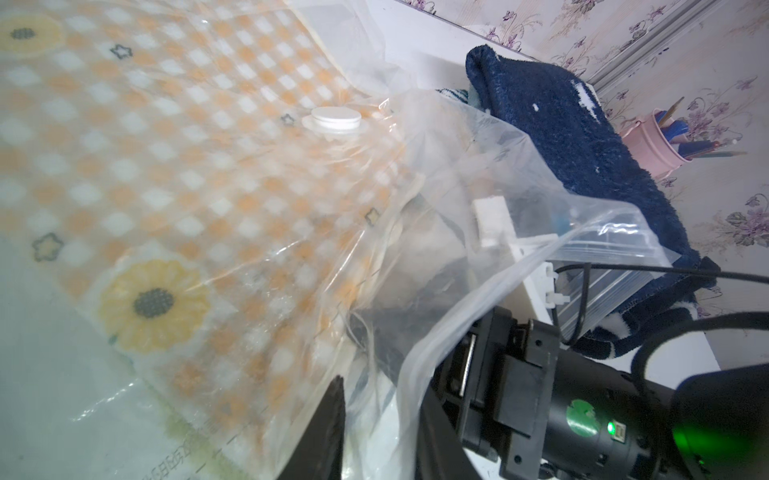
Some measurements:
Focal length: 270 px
Prompt: By how much should the gripper move forward to bring its tips level with the blanket near (166, 167)? (in centimeters)
Response: Around 12.3cm

Prompt: Please give the horizontal and the vertical move that line up the jaws with the blanket near (166, 167). (in centimeters)
Response: Left: 14.7cm / up: 4.5cm

Prompt: vertical distance from gripper axis to the round white valve cap near (336, 118) (end-effector frame)? (in centimeters)
Response: Up: 6.7cm

